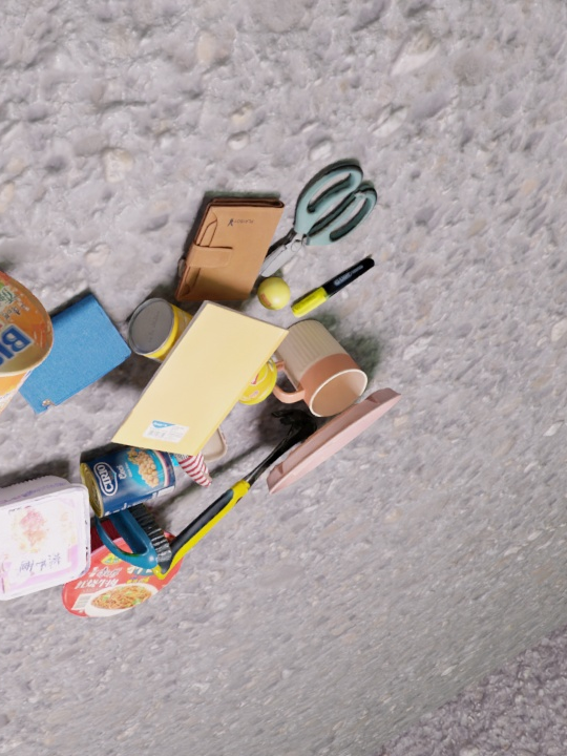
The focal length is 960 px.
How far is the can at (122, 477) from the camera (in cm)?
127.4
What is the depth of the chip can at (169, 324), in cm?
117.4
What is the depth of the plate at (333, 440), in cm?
134.0
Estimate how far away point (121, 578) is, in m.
1.380
